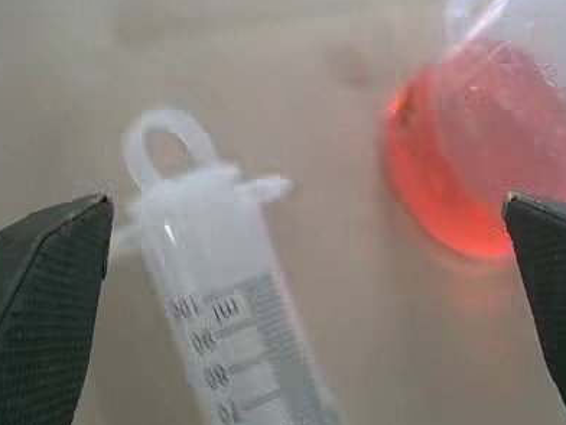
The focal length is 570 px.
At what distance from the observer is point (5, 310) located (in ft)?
0.202

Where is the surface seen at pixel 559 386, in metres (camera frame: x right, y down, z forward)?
(0.040, 0.025, 0.086)

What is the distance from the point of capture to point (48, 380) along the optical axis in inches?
2.78

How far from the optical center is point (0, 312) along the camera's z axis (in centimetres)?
6.1

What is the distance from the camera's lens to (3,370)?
0.060 meters

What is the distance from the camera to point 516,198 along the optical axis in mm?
101

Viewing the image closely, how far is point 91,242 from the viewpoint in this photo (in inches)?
3.53

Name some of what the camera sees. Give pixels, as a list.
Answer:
- syringe (253, 375)

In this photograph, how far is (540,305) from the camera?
0.092 metres

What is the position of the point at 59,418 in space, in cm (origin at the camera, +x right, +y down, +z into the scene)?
(-2.9, 2.7, 7.4)

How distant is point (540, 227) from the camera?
91mm
